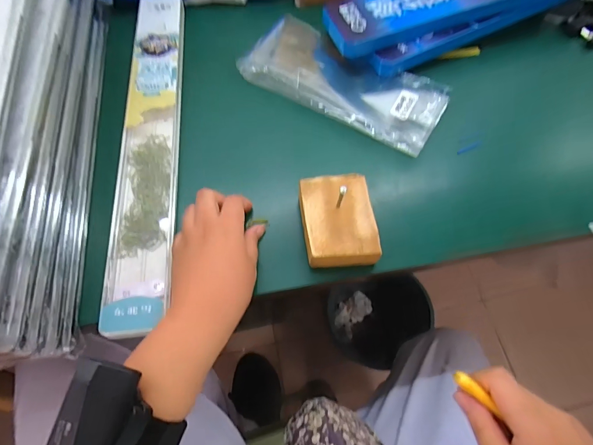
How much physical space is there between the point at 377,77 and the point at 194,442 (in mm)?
468

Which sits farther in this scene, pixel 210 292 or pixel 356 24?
pixel 356 24

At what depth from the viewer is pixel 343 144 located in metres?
0.451

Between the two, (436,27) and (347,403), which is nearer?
(436,27)

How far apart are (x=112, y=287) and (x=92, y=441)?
0.152 metres

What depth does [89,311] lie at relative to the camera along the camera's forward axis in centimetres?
34.1

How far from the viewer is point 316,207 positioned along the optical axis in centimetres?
35.2

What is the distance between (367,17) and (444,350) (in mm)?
483

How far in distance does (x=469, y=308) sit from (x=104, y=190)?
0.999 metres

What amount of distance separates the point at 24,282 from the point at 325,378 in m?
0.791

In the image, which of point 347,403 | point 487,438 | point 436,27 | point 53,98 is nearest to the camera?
point 487,438

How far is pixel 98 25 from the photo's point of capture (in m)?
0.469

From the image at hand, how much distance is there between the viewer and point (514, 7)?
0.465m

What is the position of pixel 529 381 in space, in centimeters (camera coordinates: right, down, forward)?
(76.4, 52.1, 117.8)

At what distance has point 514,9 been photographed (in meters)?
0.467

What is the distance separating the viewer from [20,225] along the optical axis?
27.5 centimetres

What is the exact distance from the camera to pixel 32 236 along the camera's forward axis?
0.285m

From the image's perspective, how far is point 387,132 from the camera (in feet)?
1.353

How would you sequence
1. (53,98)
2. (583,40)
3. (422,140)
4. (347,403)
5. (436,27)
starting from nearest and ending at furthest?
(53,98), (422,140), (436,27), (583,40), (347,403)

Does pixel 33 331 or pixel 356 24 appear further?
pixel 356 24

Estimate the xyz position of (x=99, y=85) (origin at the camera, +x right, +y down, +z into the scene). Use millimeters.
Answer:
(-241, -168, 441)

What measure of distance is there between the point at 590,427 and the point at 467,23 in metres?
1.220

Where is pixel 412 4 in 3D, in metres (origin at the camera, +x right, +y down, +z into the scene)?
(0.150, -0.279, 0.456)
